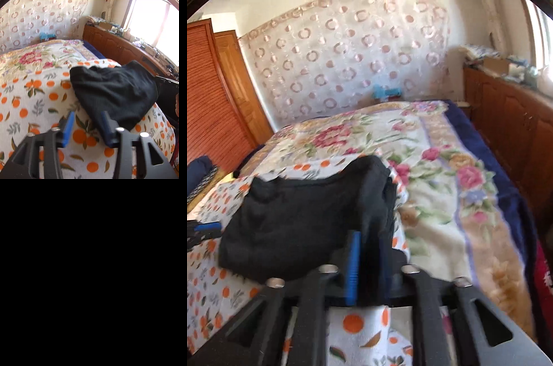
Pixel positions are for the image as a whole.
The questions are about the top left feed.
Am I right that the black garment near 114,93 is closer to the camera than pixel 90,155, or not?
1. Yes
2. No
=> 2.
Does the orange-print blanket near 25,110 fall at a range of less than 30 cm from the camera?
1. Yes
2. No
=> 1.
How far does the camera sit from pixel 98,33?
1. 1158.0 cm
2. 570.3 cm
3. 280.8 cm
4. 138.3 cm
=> 4.
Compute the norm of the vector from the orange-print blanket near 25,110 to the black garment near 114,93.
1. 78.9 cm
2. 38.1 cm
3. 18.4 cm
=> 3.
